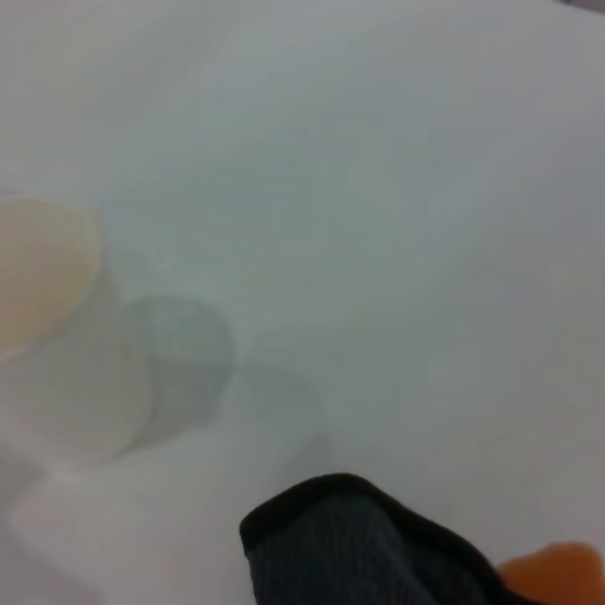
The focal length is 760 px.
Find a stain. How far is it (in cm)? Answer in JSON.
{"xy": [560, 575], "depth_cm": 23.2}
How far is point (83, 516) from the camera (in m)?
0.286
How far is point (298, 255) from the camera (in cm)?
34.3
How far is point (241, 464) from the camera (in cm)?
28.4
